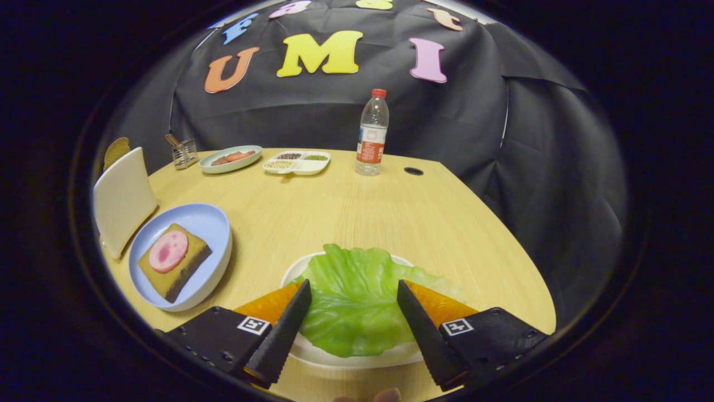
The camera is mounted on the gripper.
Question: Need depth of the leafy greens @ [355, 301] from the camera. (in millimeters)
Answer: Around 133 millimeters

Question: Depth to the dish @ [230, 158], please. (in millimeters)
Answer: Around 421 millimeters

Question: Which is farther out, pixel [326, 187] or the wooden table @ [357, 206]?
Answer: Pixel [326, 187]

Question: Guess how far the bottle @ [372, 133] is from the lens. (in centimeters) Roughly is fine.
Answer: Around 37 centimeters

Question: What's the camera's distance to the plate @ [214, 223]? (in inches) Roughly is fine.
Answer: Around 8 inches

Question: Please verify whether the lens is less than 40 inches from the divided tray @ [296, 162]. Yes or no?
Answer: Yes

